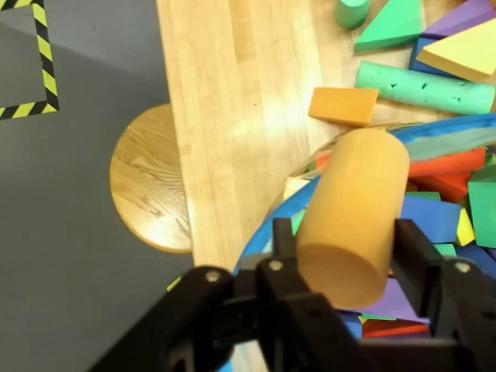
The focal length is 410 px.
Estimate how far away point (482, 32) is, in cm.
42.1
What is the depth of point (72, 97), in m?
1.72
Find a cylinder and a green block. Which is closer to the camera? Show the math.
Cylinder: at (346, 230), depth ≈ 14.8 cm
Green block: at (495, 180), depth ≈ 38.9 cm
Compare the depths: 14.8 < 38.9
Closer: cylinder
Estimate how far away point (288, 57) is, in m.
0.53
